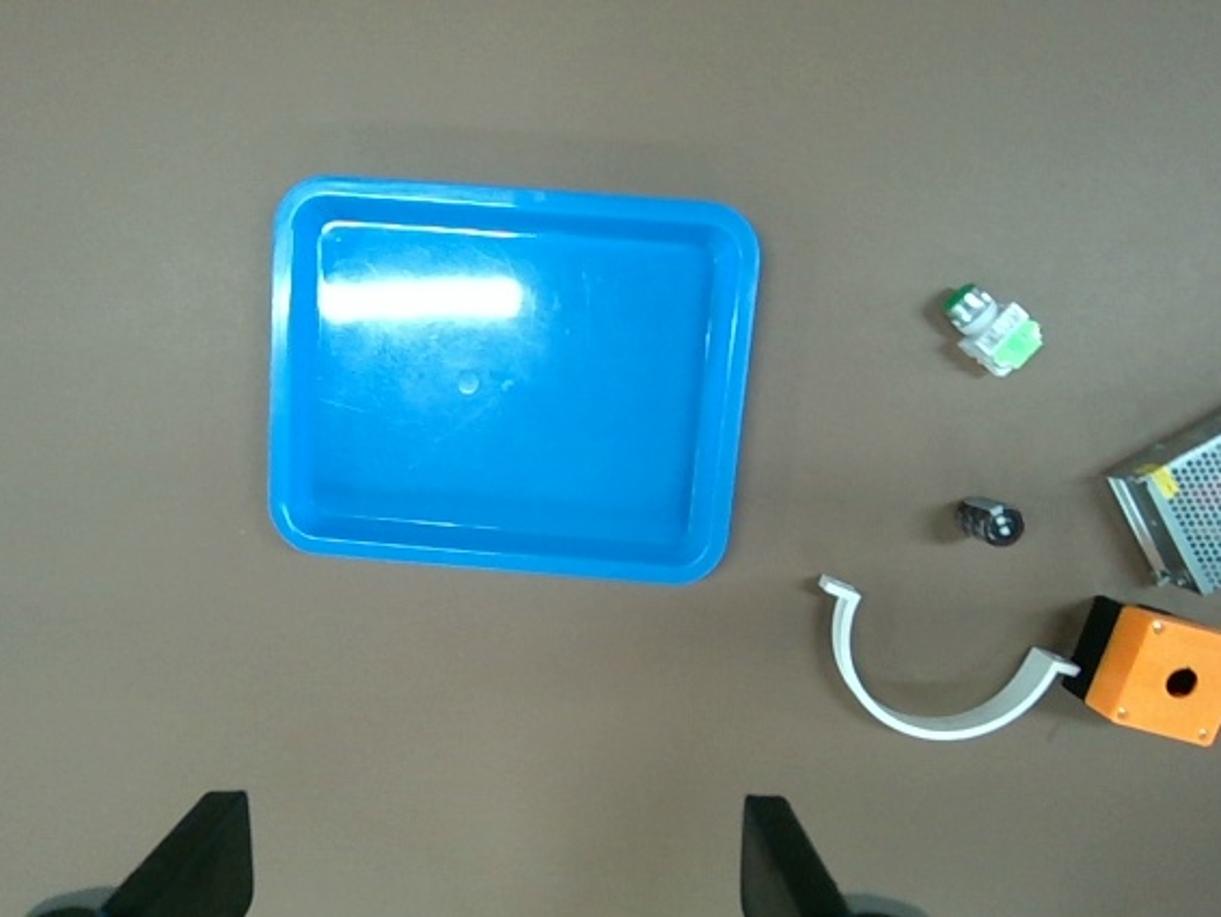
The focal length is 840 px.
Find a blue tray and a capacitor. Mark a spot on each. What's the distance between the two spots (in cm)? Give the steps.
Blue tray: pixel (510, 367), depth ≈ 61.0 cm
Capacitor: pixel (984, 518), depth ≈ 57.3 cm
Gap across the image ≈ 34.7 cm
Depth gap = 61.0 - 57.3 = 3.7 cm
Total distance = √(gap across the image² + depth gap²) = √(34.7² + 3.7²) = 34.9 cm
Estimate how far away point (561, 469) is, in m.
0.62
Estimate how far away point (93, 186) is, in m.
0.60
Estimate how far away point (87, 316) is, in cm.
61.6
